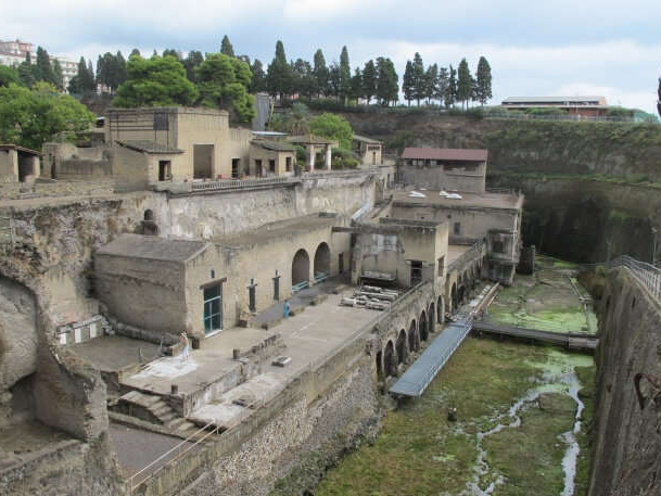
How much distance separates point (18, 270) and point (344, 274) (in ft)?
81.1

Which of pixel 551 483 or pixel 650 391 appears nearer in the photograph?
pixel 650 391

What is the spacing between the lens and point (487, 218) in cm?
4453

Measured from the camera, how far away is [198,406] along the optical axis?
16792 millimetres

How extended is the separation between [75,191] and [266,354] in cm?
1185

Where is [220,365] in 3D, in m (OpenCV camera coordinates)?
(-3.52, 3.76, 19.23)

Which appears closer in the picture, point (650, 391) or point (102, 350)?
point (650, 391)

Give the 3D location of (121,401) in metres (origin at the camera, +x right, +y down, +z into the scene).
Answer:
(-5.87, 4.29, 16.75)

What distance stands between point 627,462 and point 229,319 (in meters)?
14.8

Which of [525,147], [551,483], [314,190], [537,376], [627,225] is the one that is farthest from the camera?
[525,147]

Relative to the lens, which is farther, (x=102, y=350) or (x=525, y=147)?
(x=525, y=147)

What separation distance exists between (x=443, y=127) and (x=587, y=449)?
5590cm

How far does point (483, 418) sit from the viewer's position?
76.5 feet

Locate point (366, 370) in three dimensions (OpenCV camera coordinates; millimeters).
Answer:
(1381, 4736, 23203)

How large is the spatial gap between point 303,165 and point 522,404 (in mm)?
25909

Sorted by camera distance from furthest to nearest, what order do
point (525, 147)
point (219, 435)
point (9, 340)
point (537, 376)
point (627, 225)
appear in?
point (525, 147)
point (627, 225)
point (537, 376)
point (219, 435)
point (9, 340)

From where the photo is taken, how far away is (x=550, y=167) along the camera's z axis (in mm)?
62985

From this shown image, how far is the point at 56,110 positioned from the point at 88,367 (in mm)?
29913

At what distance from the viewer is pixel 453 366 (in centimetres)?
2826

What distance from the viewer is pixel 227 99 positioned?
5597 cm

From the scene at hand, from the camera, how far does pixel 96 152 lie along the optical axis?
3146 centimetres

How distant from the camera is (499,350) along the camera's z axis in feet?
102

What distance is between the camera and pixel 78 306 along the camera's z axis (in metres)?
21.8
